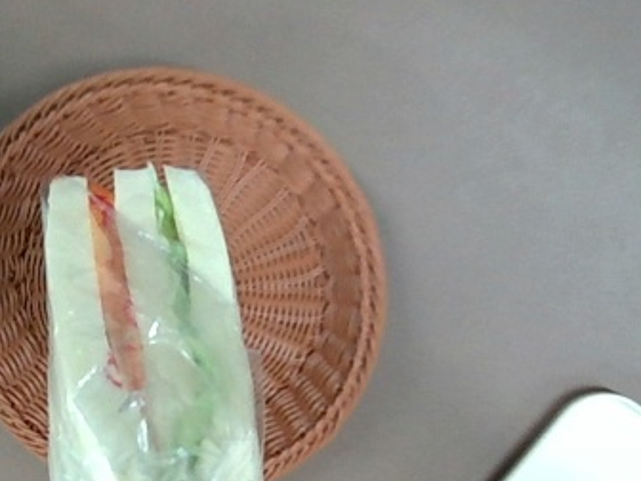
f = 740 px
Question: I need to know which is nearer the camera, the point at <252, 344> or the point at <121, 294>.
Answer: the point at <121, 294>

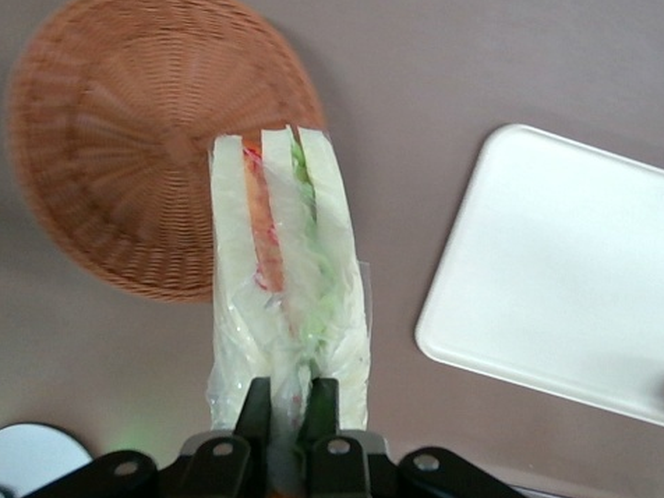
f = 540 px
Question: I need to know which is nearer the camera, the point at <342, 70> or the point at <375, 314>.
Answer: the point at <342, 70>

